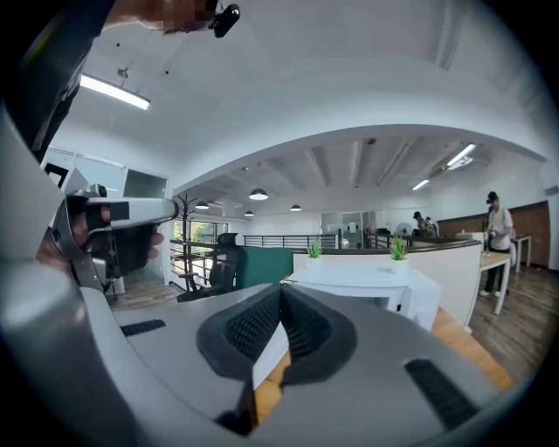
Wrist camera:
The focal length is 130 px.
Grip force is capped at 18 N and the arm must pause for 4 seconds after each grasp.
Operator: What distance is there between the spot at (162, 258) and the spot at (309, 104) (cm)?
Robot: approximately 368cm
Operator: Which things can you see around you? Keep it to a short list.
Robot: Gripper jaws, potted plants, office chair, coat rack, ceiling lights, people, tables
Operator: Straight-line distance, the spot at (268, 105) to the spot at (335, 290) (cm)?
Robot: approximately 206cm
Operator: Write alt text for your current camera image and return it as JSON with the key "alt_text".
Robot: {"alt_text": "Fisheye view over a gripper's jaws of a bright office with small potted plants, a black office chair and people standing in the background"}
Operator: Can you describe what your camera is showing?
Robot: A wide fisheye view shows gripper jaws in front of a white surface with two small green plants nearby, in a bright open office where people stand at the right and another hand-held device is at the left.
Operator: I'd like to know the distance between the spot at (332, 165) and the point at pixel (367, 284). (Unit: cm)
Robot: approximately 444cm
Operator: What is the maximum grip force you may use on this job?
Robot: The grip force is capped at 18 N.
